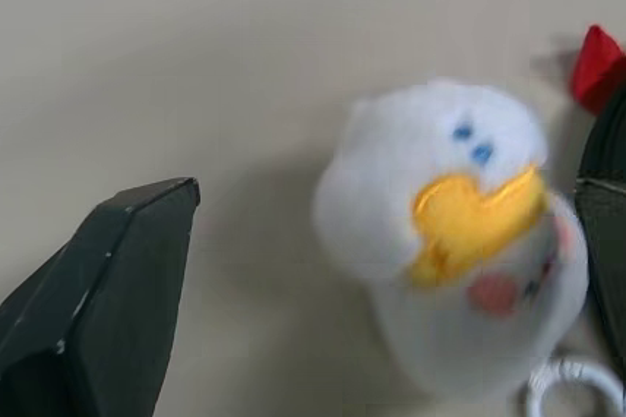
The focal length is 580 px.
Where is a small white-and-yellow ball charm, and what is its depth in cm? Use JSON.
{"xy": [451, 233], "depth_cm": 11.3}
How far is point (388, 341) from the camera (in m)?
0.127
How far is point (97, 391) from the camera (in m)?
0.062
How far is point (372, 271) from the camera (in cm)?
11.6
